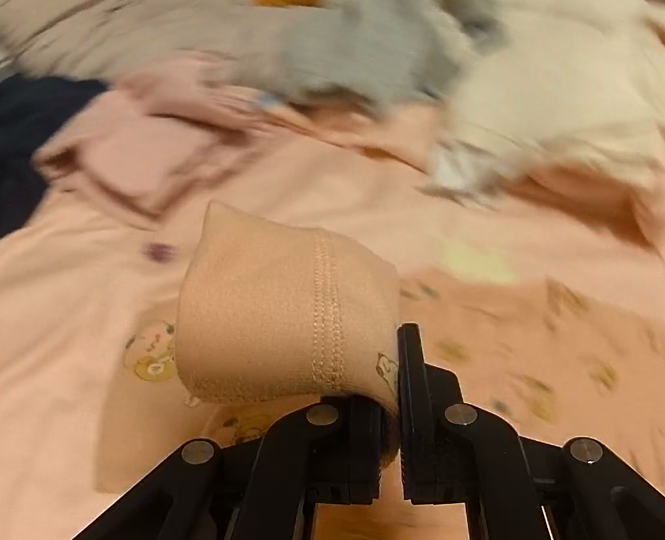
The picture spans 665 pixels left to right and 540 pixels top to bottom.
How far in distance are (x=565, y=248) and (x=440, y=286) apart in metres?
0.145

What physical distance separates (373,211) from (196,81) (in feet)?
0.687

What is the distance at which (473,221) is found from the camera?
1.147ft

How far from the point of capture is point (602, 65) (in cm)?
30.2

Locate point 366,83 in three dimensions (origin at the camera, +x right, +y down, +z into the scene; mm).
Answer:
(30, -185, 372)

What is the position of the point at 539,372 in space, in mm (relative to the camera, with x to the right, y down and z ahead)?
(147, 78, 262)

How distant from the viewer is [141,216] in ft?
1.047

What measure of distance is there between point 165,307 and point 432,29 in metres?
0.405

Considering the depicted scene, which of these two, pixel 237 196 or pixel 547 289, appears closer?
pixel 547 289

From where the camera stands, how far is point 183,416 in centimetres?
23.0

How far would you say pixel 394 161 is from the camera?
0.405 meters

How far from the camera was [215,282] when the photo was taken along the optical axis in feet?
0.338

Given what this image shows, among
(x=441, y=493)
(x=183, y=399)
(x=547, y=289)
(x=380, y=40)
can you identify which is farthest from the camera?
(x=380, y=40)

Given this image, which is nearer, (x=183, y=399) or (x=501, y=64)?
(x=183, y=399)

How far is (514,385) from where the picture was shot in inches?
10.01

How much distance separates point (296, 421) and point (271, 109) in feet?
1.246

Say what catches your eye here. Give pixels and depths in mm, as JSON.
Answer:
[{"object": "grey garment", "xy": [366, 51], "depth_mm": 387}, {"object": "plush goose", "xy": [493, 44], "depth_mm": 374}]

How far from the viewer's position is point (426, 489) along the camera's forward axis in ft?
0.226
